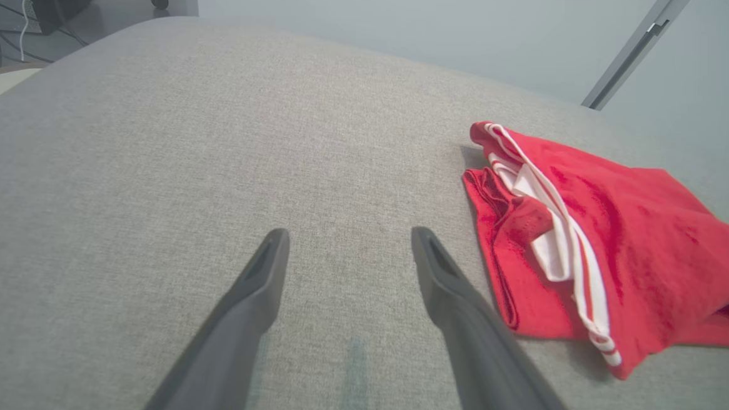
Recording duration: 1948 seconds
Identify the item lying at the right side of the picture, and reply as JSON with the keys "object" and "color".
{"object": "garment", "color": "red"}
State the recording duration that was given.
1948 seconds
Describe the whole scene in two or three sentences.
A crumpled red garment with white trim lies on the right side of a broad grey, fabric-like surface. Two dark gripper fingers reach in from the bottom edge, and the rest of the surface is mostly empty. Pale panels stand behind it, with some cables visible in the top left corner.
For this image, is the garment at [623, 234] less than 46 centimetres away from the camera? Reply YES or NO.
YES
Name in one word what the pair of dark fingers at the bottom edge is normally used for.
Gripping
